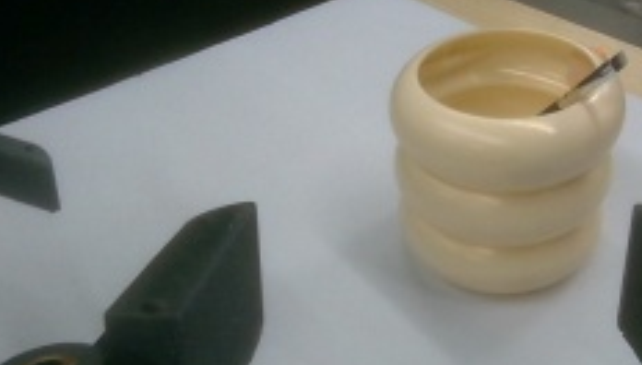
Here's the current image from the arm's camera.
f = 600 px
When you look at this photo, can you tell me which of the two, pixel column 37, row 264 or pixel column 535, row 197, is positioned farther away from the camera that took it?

pixel column 37, row 264

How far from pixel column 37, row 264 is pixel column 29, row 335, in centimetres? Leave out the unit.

5.3

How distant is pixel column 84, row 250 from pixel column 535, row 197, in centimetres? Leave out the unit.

25.4

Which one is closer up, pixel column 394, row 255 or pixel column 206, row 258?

pixel column 206, row 258

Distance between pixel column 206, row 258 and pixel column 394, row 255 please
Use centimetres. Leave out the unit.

24.7

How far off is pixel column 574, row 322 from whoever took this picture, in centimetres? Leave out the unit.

27.1

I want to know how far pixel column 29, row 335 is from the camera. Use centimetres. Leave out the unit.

31.6

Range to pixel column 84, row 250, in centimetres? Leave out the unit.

35.9

